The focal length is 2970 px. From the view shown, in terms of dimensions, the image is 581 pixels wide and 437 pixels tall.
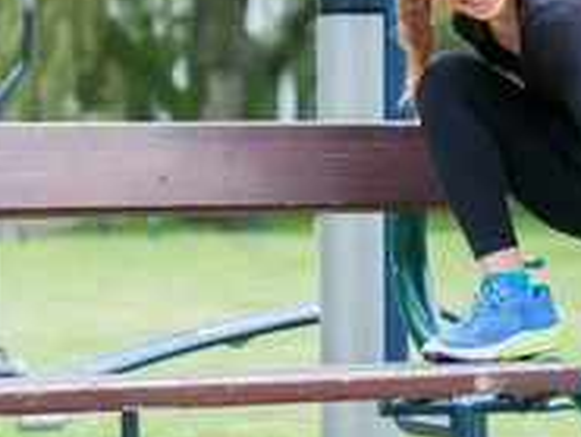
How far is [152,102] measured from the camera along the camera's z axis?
32368 millimetres

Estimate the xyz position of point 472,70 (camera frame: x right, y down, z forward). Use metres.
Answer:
(0.36, -0.29, 5.79)

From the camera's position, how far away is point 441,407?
6.46 meters

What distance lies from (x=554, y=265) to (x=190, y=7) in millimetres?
9967

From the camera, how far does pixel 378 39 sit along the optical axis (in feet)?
25.6

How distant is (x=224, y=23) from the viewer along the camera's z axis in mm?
32699

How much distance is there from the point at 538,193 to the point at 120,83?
26301 millimetres

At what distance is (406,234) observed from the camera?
21.6 ft

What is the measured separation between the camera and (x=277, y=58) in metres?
33.4

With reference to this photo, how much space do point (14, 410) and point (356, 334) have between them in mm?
2715

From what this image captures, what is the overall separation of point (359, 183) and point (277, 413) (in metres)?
6.37

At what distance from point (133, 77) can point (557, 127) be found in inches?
1038

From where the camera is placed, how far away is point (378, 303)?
787cm

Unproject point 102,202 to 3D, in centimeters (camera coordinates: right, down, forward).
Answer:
(-38, -3, 602)

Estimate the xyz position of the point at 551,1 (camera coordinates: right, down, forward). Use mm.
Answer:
(483, -402, 5495)

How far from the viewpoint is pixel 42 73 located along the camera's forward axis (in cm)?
3045

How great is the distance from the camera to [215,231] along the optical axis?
33.0m
